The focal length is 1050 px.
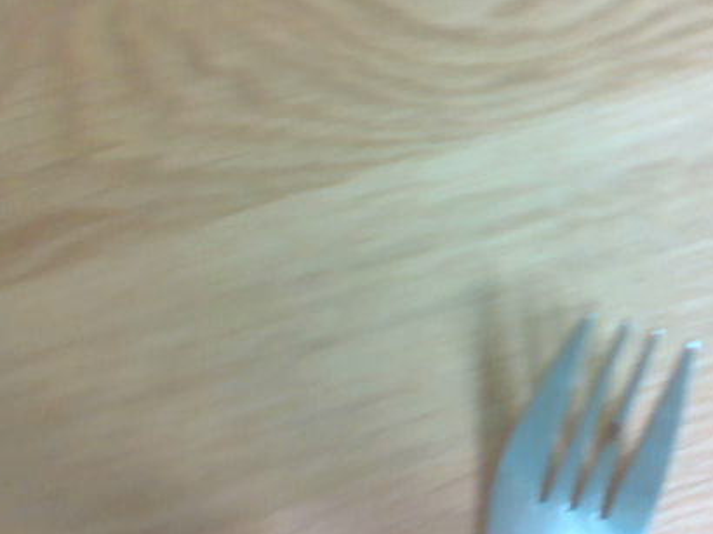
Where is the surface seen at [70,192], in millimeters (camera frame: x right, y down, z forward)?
(-49, -13, 186)

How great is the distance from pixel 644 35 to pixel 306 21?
0.06 metres

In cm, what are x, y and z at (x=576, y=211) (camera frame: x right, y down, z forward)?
(3.9, -1.0, 18.6)

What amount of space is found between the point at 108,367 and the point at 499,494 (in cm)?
7.0

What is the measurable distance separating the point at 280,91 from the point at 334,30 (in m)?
0.01

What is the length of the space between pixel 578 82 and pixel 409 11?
33 mm

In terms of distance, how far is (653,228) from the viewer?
0.19 metres

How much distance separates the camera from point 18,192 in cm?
18.6

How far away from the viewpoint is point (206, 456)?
18.3 cm

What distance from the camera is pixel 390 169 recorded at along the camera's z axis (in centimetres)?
18.6

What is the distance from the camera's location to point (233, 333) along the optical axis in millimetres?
185

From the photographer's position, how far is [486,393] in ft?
0.60

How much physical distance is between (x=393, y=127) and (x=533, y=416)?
56 mm

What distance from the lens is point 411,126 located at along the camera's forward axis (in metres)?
0.19

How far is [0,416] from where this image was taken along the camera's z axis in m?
0.18

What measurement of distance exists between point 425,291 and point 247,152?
0.04 metres

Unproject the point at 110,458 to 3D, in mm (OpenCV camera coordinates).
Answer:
(-42, 32, 183)

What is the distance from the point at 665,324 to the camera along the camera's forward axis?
18.5cm
